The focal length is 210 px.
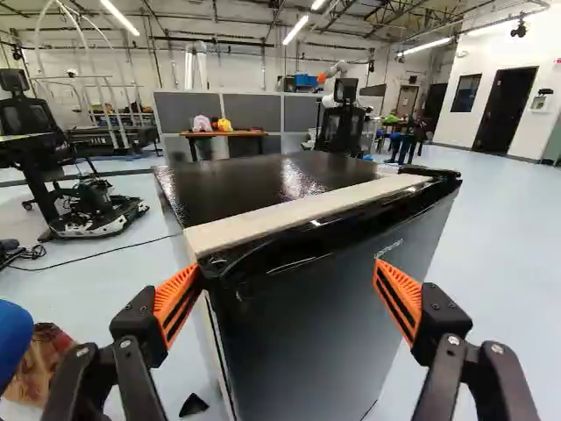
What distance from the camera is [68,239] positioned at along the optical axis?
1589mm

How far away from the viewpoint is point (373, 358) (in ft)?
1.446

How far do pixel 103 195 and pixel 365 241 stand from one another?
217.0 cm

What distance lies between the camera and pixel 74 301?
1065 millimetres

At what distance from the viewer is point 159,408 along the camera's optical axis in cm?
7.7

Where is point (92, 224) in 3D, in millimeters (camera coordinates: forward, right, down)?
(1562, -1490, 47)

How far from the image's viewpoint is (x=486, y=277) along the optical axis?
1.290 m

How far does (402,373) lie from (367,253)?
83.0cm

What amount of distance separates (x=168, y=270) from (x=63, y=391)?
1.398 meters

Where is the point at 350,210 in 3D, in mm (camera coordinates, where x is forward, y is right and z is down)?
(240, 70, -10)

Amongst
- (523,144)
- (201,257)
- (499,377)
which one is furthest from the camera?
(523,144)

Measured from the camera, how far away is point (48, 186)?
2.818 meters

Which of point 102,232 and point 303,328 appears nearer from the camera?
point 303,328

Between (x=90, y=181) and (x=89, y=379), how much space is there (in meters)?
2.132

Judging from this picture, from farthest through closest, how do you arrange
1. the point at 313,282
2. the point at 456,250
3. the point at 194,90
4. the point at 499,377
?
the point at 194,90
the point at 456,250
the point at 313,282
the point at 499,377

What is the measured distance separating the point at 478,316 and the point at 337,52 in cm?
859.8

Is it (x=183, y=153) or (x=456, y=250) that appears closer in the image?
(x=456, y=250)

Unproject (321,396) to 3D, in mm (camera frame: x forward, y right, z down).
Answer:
(338, 52, 290)

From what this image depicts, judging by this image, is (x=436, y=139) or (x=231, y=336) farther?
(x=436, y=139)

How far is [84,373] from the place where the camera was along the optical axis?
0.292ft

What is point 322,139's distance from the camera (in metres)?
1.900

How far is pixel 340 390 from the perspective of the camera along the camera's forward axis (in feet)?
1.270

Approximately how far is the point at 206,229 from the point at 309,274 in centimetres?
10.6
